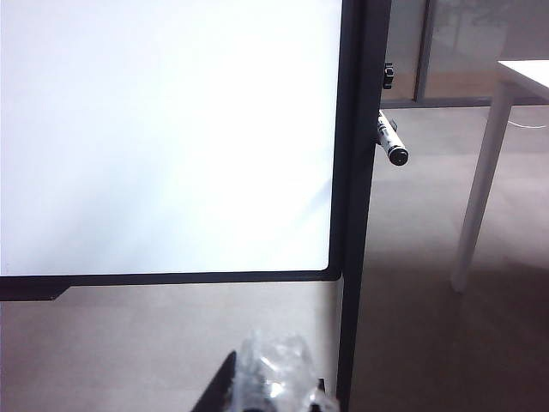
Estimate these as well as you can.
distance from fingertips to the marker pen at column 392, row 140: 278 mm
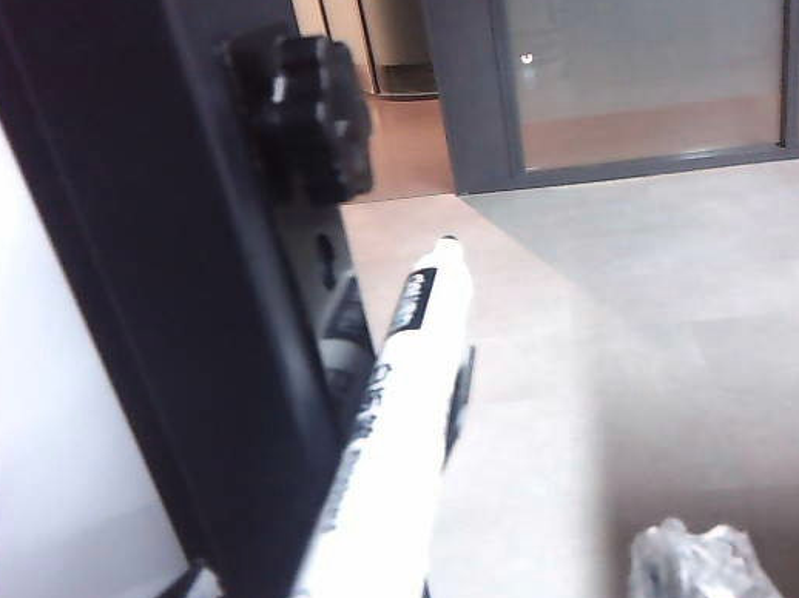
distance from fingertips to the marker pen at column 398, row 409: 24 mm
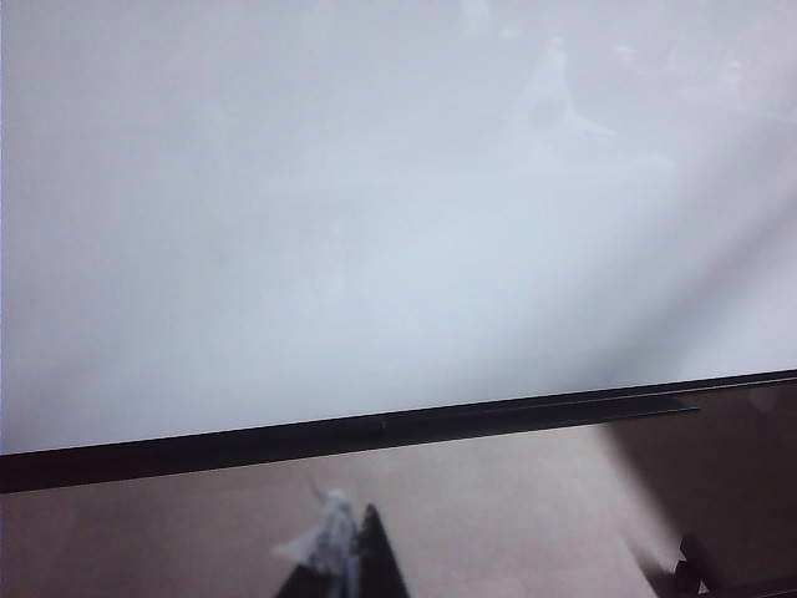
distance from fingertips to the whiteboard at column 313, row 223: 311 mm
